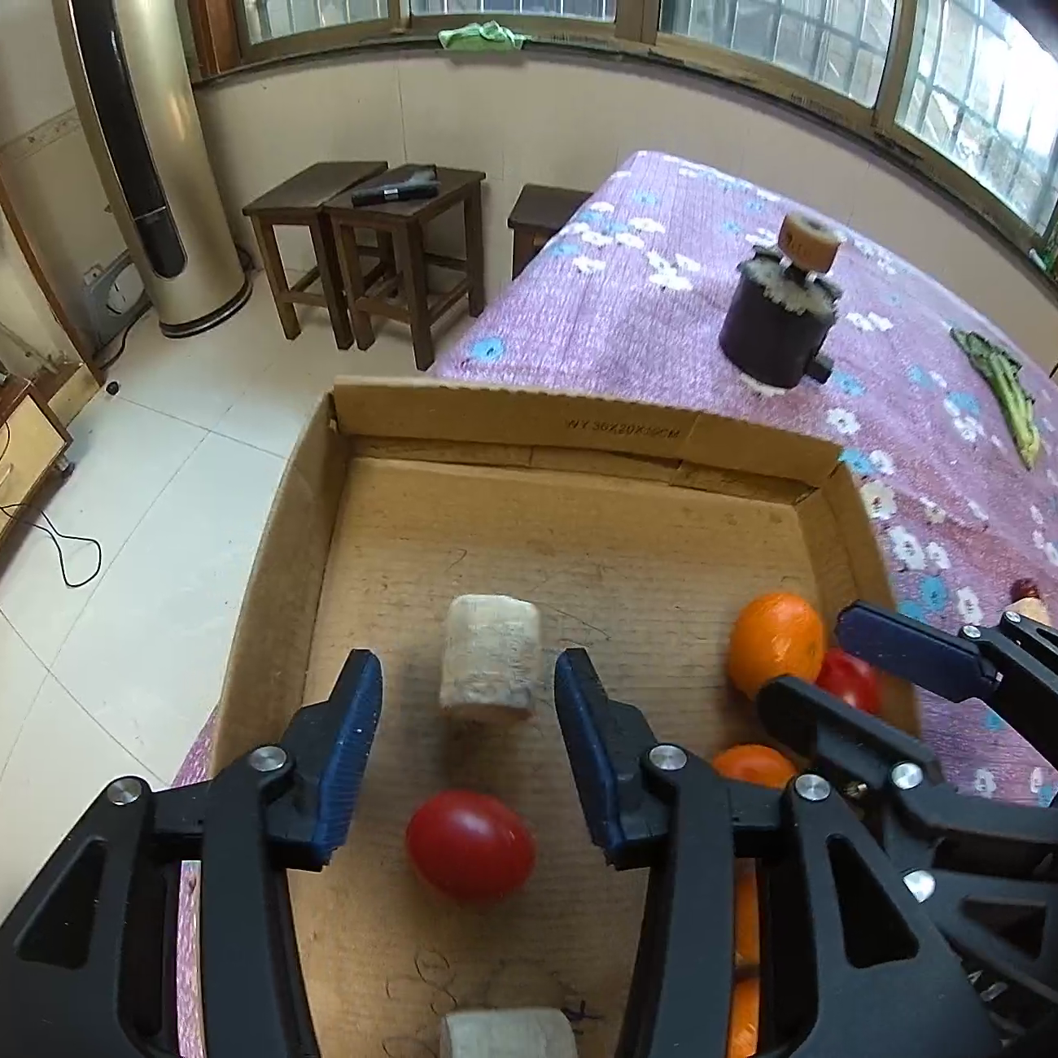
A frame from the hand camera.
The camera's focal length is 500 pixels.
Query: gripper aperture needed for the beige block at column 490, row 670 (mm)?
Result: 26 millimeters.
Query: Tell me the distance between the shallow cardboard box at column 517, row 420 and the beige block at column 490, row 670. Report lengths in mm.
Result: 85 millimeters.
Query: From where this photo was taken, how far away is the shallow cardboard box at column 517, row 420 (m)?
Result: 0.17 meters.
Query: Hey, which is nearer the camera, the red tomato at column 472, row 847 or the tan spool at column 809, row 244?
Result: The red tomato.
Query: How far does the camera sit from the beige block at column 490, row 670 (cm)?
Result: 12 centimeters.
